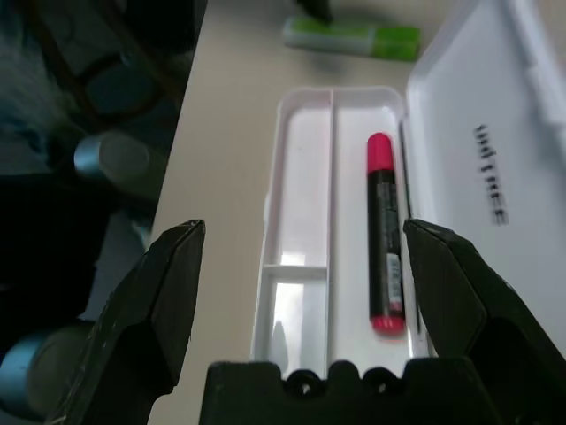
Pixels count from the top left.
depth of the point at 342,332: 19 centimetres.
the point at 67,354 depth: 32 centimetres.
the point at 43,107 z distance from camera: 58 centimetres.
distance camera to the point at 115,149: 41 centimetres.
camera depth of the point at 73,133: 62 centimetres.
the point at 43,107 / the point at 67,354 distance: 45 centimetres.
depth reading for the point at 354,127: 25 centimetres.
